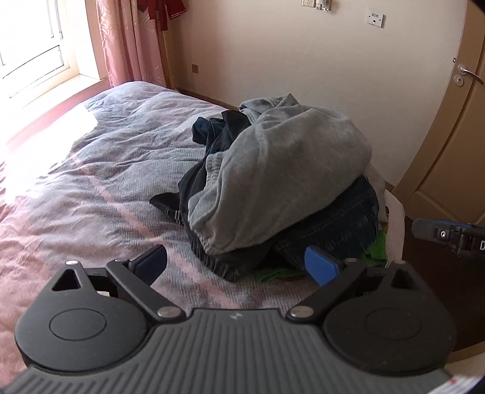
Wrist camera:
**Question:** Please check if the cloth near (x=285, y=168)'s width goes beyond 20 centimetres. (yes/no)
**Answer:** no

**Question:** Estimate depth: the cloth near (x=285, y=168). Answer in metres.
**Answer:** approximately 0.282 metres

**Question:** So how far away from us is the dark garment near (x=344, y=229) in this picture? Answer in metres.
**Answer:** approximately 0.321 metres

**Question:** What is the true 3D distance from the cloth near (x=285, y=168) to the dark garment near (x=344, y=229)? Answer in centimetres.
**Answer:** approximately 14.2 centimetres

